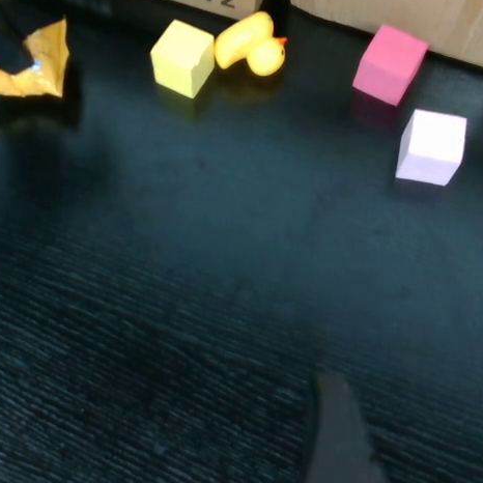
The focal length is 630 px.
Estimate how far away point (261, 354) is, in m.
0.42
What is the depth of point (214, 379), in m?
0.42
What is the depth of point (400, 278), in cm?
44.4
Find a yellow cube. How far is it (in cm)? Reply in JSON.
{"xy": [180, 57], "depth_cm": 48.6}
